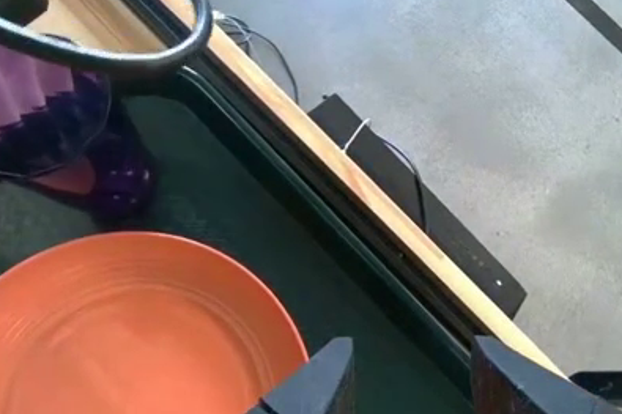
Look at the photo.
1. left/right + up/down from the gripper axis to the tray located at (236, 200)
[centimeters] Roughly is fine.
The alignment correction needed for the tray located at (236, 200) in the end effector's frame is 12cm left and 3cm down.
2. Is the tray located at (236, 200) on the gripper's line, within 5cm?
No
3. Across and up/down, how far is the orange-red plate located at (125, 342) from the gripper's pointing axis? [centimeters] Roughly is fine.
The in-plane displacement from the gripper axis to the orange-red plate located at (125, 342) amounts to 19cm left and 12cm down.
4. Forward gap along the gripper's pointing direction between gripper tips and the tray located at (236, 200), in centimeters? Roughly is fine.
In the gripper's forward direction, the gap from the tips to the tray located at (236, 200) measures 30cm.
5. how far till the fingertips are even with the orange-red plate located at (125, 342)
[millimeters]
Moving straight along its axis, the tool tip reaches the level of the orange-red plate located at (125, 342) after 227mm.
